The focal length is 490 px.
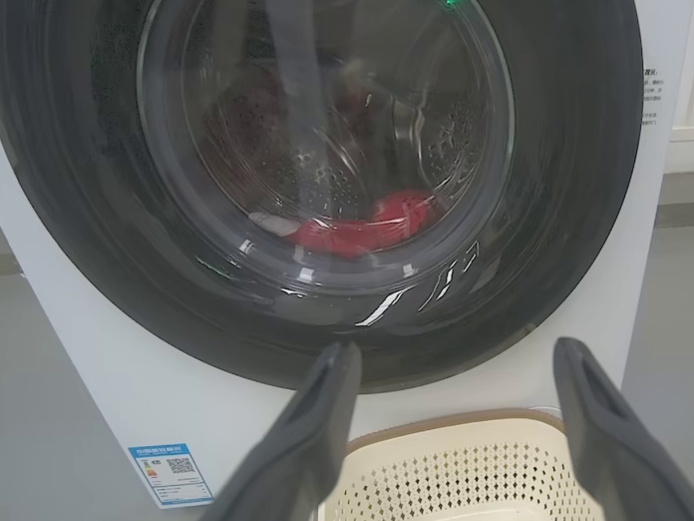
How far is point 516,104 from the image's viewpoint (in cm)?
38.0

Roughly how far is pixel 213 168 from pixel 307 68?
136 millimetres

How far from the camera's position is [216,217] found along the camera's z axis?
1.635ft

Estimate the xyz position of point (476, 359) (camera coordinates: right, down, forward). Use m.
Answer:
(0.124, 0.097, 0.454)

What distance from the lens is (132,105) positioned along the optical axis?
440mm

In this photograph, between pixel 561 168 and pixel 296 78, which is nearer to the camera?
pixel 561 168

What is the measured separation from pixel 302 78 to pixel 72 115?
0.583 feet

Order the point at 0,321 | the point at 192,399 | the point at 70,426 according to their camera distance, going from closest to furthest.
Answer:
the point at 192,399, the point at 70,426, the point at 0,321

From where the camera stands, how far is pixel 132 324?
1.730ft

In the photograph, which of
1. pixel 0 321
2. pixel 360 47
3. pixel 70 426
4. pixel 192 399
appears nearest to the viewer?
pixel 360 47

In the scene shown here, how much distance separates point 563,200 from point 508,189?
0.172 ft

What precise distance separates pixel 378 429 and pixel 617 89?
436 millimetres

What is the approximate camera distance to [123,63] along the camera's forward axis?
1.375 ft

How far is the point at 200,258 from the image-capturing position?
479 millimetres

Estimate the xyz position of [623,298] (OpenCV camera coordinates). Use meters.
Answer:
(0.291, 0.039, 0.468)

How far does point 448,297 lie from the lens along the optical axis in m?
0.443

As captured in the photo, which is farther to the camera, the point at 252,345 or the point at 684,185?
the point at 684,185

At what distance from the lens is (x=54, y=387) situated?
0.984 m

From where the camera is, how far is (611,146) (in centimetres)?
35.3

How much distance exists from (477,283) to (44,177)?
1.151 feet

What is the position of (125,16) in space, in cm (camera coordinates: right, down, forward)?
(-15.3, -17.2, 39.7)

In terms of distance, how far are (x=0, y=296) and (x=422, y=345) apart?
127.6cm

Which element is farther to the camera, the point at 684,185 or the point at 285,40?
the point at 684,185
